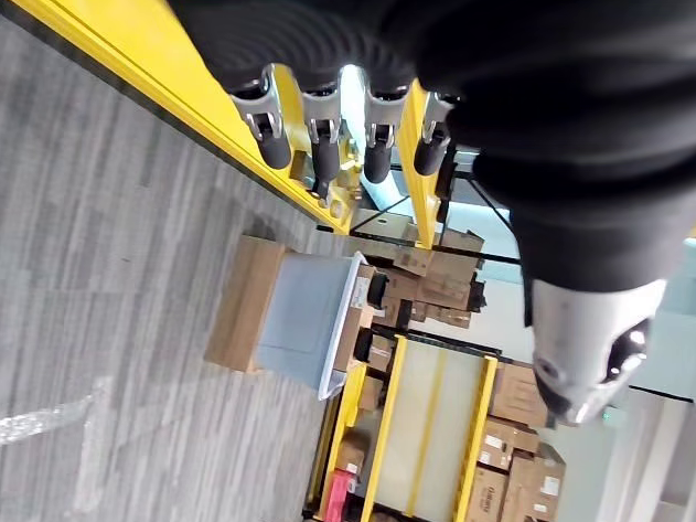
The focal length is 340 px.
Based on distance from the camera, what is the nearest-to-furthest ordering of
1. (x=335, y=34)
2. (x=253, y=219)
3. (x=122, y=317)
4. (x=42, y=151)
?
(x=335, y=34) < (x=42, y=151) < (x=122, y=317) < (x=253, y=219)

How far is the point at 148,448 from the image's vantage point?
101.8cm

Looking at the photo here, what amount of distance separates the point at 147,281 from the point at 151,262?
55mm

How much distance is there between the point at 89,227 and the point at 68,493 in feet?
2.12

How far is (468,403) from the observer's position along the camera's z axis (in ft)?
9.06

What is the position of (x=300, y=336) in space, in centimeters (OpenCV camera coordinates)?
(-16.0, 25.3, 113.0)

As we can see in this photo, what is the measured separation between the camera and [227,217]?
120.3 centimetres

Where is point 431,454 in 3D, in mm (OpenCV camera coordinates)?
(704, 1634, 2792)

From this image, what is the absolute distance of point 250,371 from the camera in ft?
3.76

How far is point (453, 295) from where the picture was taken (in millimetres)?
2591

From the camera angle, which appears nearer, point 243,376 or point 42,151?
point 42,151

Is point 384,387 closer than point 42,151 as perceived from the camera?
No

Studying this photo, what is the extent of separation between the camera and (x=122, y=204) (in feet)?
2.75

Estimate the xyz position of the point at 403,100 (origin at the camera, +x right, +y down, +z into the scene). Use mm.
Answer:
(22, -63, 141)

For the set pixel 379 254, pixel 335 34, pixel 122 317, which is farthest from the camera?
pixel 379 254

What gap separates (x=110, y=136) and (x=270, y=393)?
4.512 ft

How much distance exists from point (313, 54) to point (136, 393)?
1129 mm

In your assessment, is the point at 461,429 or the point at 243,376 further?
the point at 461,429

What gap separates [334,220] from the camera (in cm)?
163.5

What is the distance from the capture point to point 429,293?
9.051ft

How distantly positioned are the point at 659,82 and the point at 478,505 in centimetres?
334.8

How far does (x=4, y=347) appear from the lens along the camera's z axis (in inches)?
25.54

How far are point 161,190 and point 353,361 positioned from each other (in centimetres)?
78.8
